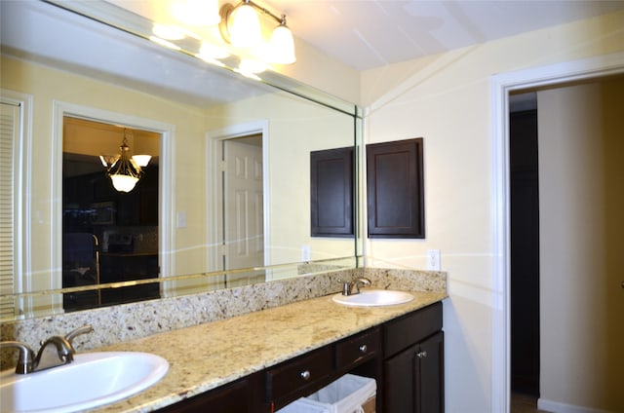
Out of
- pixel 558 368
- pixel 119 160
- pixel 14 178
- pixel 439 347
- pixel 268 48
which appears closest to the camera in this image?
pixel 14 178

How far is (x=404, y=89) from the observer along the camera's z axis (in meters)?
2.64

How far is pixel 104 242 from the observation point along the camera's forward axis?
1440 millimetres

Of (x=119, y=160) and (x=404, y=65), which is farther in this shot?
(x=404, y=65)

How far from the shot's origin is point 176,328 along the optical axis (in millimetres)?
1608

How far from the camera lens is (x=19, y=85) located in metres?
1.23

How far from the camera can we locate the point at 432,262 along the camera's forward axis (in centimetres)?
249

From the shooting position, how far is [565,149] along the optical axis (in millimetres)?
2934

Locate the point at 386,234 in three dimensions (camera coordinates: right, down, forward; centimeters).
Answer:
(46, 17, 266)

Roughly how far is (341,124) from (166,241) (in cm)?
147

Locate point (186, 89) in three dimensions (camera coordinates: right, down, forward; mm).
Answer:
(-512, -481, 1756)

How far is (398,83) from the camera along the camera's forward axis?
2.66m

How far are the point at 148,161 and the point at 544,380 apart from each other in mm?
2939

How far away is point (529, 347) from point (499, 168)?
1772 mm

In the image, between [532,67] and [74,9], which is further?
[532,67]

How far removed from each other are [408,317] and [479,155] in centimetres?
98

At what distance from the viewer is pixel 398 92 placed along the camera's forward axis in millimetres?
2658

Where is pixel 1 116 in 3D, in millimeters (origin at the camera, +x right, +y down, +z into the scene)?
(-865, -251, 1195)

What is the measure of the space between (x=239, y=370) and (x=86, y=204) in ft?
2.40

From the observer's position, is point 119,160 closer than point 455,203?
Yes

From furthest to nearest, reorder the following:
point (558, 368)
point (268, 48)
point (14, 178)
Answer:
1. point (558, 368)
2. point (268, 48)
3. point (14, 178)

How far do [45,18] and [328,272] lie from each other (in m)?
1.76

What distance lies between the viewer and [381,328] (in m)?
1.88
